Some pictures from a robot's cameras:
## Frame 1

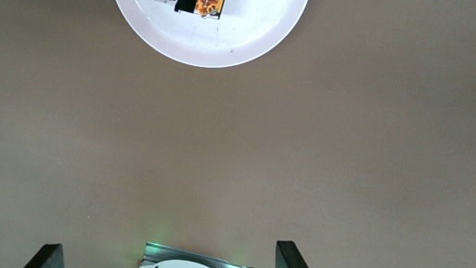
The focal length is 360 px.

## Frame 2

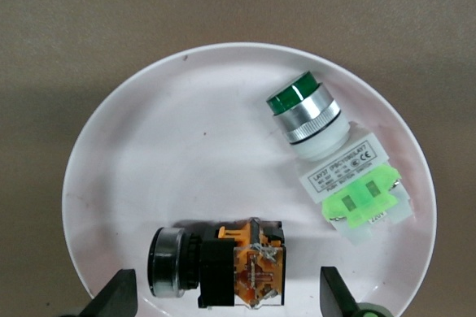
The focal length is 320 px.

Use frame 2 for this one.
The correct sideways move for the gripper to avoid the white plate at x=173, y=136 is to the right.
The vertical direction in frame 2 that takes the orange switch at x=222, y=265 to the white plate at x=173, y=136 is up.
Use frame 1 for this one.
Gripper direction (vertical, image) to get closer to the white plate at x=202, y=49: up.
